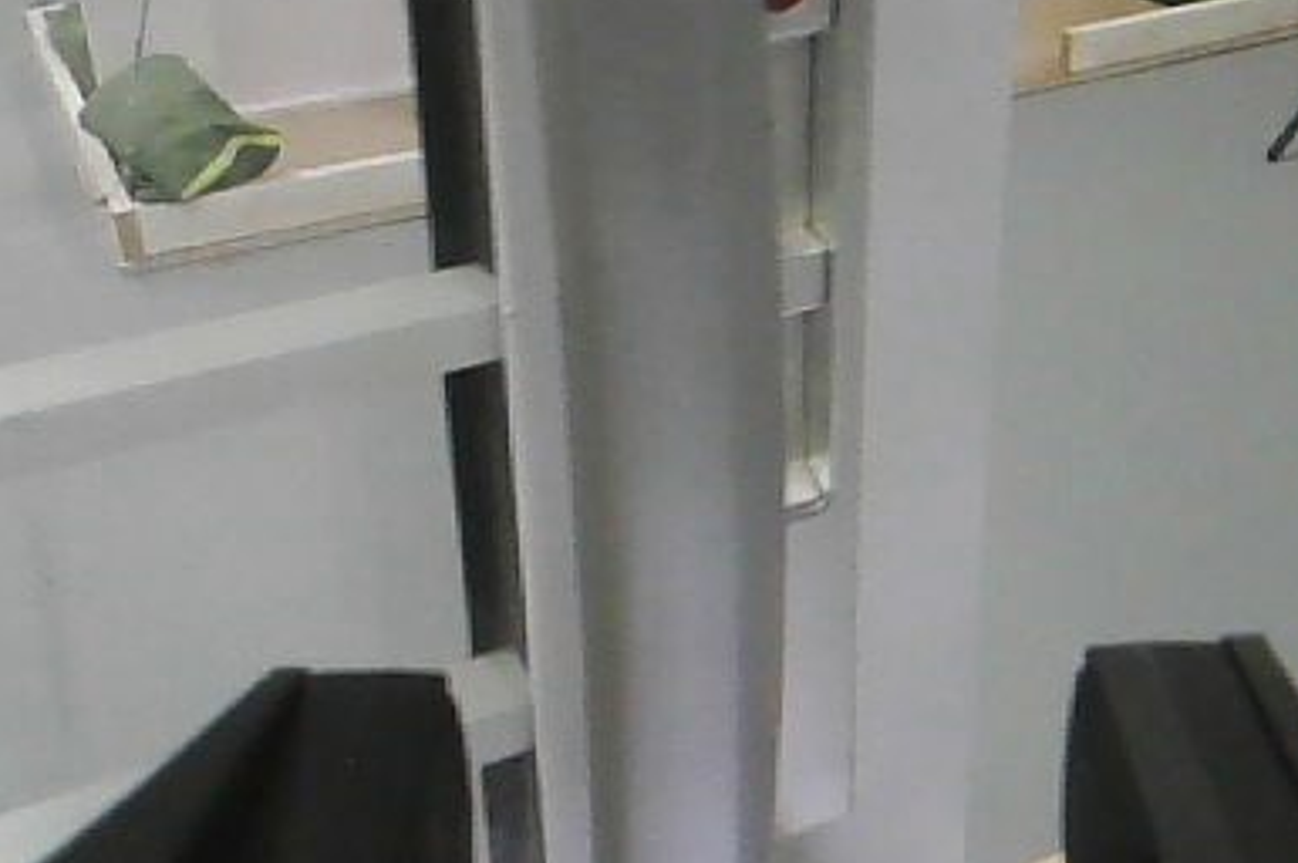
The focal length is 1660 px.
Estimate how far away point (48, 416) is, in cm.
21.8
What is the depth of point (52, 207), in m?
0.21
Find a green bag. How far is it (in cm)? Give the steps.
Position in the image: (177, 139)
Endpoints: (133, 191), (210, 93)
Apparent size = √((210 − 133)² + (191 − 93)²) = 125 px
Actual size ≈ 1.7 cm
Distance = focal length × actual size ÷ apparent size = 1660 × 1.7 ÷ 125 = 22.6 cm
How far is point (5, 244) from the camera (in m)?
0.21
